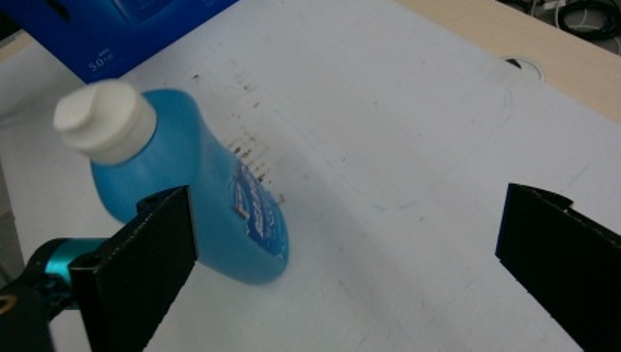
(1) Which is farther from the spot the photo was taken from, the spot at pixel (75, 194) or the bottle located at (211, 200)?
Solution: spot at pixel (75, 194)
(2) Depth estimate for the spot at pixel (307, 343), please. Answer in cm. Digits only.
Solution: 24.7
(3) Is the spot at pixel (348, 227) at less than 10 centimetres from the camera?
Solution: no
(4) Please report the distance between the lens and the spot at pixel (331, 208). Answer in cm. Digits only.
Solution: 29.3
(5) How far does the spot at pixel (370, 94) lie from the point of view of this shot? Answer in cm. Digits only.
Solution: 34.3
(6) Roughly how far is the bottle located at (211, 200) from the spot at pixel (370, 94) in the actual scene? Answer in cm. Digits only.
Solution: 23.2
